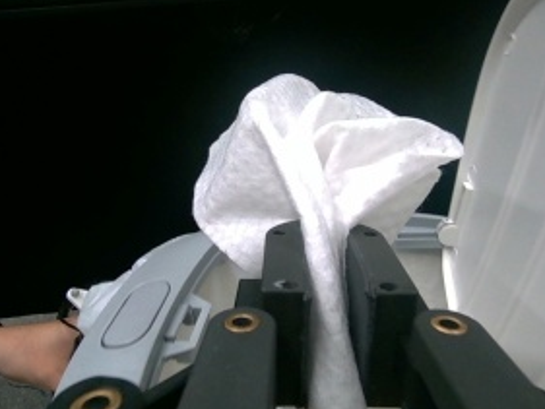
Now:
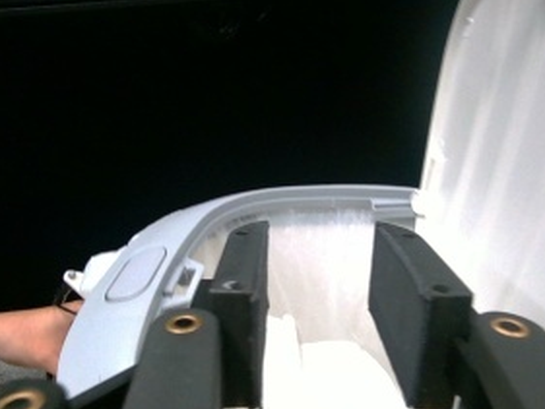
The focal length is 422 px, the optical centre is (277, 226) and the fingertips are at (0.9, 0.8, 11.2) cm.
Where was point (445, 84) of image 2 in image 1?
[479, 106]
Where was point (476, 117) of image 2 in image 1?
[520, 148]
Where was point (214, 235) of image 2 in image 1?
[223, 262]
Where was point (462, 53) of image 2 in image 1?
[501, 73]
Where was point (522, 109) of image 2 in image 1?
out of view
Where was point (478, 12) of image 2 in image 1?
[522, 28]
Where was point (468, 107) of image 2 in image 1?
[507, 134]
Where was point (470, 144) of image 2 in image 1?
[511, 175]
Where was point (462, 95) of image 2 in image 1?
[499, 121]
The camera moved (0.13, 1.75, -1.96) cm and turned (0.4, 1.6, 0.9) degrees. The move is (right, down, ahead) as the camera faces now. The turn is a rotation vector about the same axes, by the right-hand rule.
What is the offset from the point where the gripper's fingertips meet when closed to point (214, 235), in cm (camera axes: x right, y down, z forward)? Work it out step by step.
Match in image 1: (223, 262)
Lens distortion: small
Corrected for the turn = (223, 262) rotated by (-0.4, -1.6, -0.9) degrees = (212, 266)
Disparity in y = 266 − 235 = 31 px
Pixels from centre = 266 − 226 = 40 px
Depth = (focal length × move down − pixels from centre × move ahead) ÷ disparity = (422 × 1.75 − 40 × (-1.96)) ÷ 31 = (738.5 − (-78.4)) ÷ 31 = 816.9 ÷ 31 = 26.4 cm
Right of the camera = (x − centre x) × depth ÷ focal length = (214 − 277) × 26.4 ÷ 422 = -3.9 cm
Down from the camera = (y − centre y) × depth ÷ focal length = (235 − 226) × 26.4 ÷ 422 = 0.6 cm
From the fingertips = (right, down, depth) − fingertips = (-3.9, 0.6, 26.4) − (0.9, 0.8, 11.2) = (-4.8, -0.2, 15.2) cm
Between the fingers? no
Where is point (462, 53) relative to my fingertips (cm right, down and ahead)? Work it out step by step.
Match in image 1: (501, 73)
Lens distortion: small
Corrected for the turn = (501, 73) rotated by (-0.4, -1.6, -0.9) degrees = (483, 75)
Disparity in y = 75 − 53 = 22 px
Pixels from centre = 75 − 226 = -151 px
Depth = (focal length × move down − pixels from centre × move ahead) ÷ disparity = (422 × 1.75 − (-151) × (-1.96)) ÷ 22 = (738.5 − 295.96) ÷ 22 = 442.54 ÷ 22 = 20.1 cm
Right of the camera = (x − centre x) × depth ÷ focal length = (462 − 277) × 20.1 ÷ 422 = 8.8 cm
Down from the camera = (y − centre y) × depth ÷ focal length = (53 − 226) × 20.1 ÷ 422 = -8.2 cm
From the fingertips = (right, down, depth) − fingertips = (8.8, -8.2, 20.1) − (0.9, 0.8, 11.2) = (7.9, -9.0, 8.9) cm
Between the fingers? no
